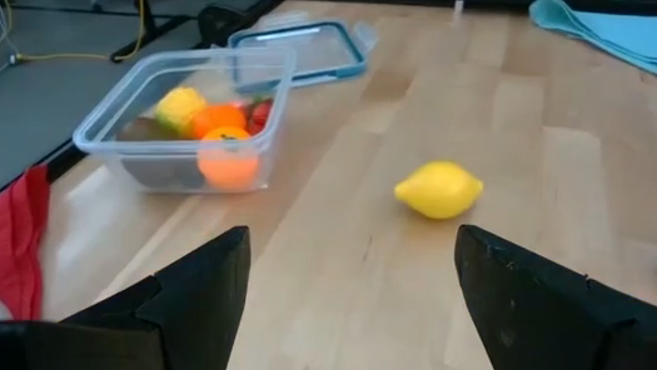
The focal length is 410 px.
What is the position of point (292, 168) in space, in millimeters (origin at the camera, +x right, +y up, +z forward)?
(-34, 16, 372)

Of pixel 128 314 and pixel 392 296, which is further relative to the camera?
pixel 392 296

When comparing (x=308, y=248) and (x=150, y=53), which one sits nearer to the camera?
(x=308, y=248)

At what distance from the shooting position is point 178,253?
30.5 cm

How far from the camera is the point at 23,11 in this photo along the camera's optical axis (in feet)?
11.43

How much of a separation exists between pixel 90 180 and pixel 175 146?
0.13 meters

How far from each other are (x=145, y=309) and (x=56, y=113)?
259.0cm

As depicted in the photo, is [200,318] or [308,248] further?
[308,248]

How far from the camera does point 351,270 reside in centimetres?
28.5

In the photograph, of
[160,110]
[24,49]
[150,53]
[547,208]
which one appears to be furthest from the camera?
[24,49]

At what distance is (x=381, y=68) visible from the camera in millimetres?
507

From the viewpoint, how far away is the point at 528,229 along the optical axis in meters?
0.30

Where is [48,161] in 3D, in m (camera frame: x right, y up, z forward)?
(-0.275, 0.023, 0.381)

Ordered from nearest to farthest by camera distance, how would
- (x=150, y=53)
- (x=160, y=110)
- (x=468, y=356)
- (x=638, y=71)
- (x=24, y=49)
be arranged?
(x=468, y=356) < (x=160, y=110) < (x=638, y=71) < (x=150, y=53) < (x=24, y=49)

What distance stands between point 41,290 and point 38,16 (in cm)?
417.5

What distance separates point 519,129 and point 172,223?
0.33 m

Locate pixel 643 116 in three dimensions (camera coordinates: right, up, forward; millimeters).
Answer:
(301, 65, 398)

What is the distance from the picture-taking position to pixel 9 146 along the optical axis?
1.94 m

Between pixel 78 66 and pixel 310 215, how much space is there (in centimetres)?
292.2

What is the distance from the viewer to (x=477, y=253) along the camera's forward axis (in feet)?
0.32

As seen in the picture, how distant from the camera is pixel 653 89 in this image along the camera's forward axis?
0.43 metres

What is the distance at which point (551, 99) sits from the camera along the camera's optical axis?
1.414ft

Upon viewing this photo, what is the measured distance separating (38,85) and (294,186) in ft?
9.25
